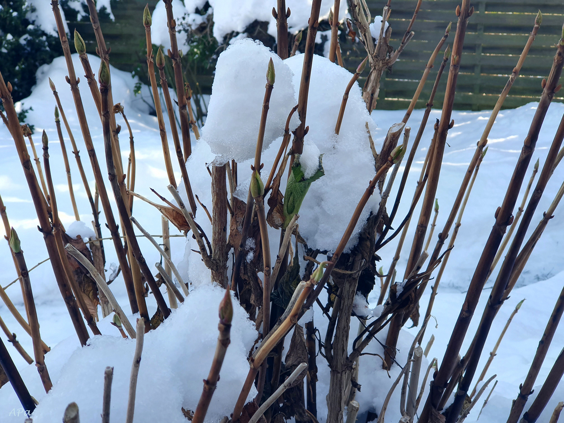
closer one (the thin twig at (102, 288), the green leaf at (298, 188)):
the green leaf
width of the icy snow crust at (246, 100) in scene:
92 mm
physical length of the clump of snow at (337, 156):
225 mm
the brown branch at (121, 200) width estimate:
8 mm
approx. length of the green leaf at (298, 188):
78 mm
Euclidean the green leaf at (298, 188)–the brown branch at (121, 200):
243 mm
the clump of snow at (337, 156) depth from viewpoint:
604 mm
